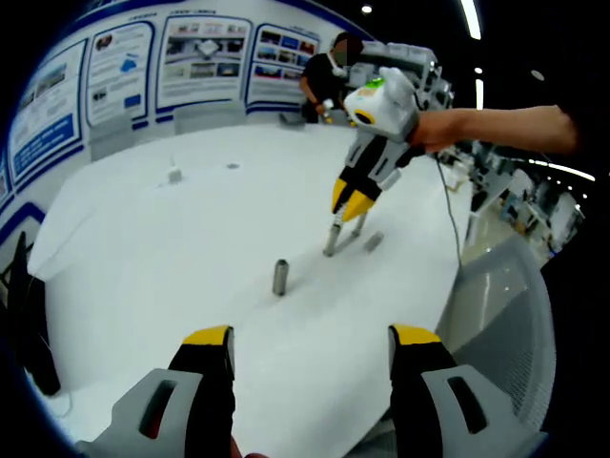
nearer item, point (454,198) vs point (294,91) = point (454,198)
nearer item, point (254,282) vs point (292,376) = point (292,376)
nearer item, point (403,235) vs point (447,138) = point (447,138)
